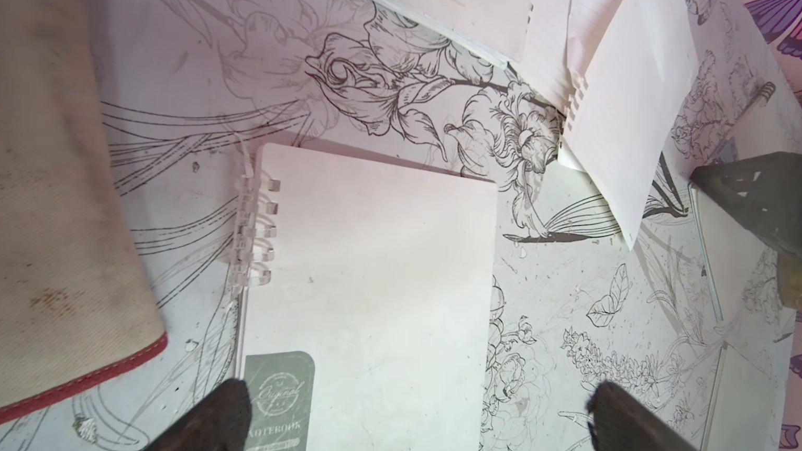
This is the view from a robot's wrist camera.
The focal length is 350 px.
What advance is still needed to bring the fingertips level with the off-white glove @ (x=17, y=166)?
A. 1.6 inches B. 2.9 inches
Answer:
A
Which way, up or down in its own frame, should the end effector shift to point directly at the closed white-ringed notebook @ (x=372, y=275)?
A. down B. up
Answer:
A
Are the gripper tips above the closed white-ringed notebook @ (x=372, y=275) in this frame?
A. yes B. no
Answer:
B
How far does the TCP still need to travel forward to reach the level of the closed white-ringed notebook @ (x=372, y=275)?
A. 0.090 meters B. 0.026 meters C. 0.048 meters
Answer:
A
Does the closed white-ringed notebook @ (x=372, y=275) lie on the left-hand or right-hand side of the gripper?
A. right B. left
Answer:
B
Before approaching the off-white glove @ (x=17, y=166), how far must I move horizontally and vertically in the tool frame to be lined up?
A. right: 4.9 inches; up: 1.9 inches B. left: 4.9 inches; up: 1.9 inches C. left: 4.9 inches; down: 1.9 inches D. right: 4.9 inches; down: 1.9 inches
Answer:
B
